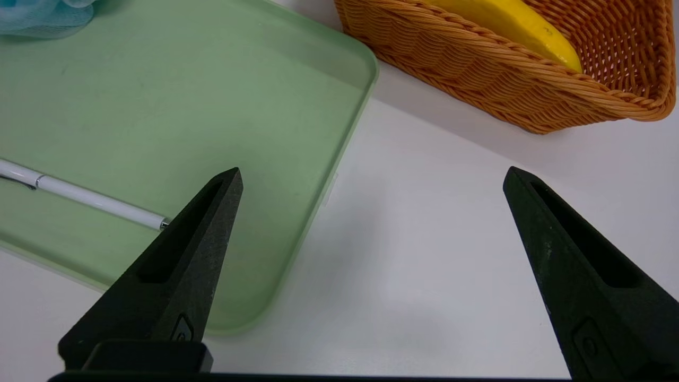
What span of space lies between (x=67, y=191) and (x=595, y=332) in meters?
0.28

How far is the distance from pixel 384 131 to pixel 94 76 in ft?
0.76

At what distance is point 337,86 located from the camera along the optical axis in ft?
0.98

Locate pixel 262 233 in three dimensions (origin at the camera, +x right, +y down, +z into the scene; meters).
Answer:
(-0.055, 0.027, 0.239)

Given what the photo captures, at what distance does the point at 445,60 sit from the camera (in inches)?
11.10

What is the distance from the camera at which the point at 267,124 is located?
273mm

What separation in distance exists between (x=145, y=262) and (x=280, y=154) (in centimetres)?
19.3

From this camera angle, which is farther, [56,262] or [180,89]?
[180,89]

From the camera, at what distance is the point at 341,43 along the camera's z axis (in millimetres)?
314

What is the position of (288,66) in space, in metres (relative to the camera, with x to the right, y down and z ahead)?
(-0.047, -0.111, 0.299)

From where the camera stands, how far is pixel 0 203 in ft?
0.70

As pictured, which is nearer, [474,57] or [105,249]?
[105,249]

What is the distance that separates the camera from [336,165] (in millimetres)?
266

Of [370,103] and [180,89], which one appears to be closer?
[180,89]

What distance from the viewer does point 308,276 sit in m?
0.23

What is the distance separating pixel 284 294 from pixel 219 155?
0.11 m

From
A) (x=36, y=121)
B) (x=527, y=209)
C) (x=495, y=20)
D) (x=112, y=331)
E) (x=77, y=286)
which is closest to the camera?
(x=112, y=331)

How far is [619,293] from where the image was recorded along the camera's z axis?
7.1 centimetres

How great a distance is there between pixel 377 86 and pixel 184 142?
171 millimetres

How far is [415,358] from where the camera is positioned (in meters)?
0.23

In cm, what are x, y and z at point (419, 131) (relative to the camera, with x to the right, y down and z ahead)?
(6.8, -5.5, 30.1)

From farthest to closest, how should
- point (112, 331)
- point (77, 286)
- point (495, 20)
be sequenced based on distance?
point (495, 20)
point (77, 286)
point (112, 331)

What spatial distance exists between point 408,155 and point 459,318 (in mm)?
132
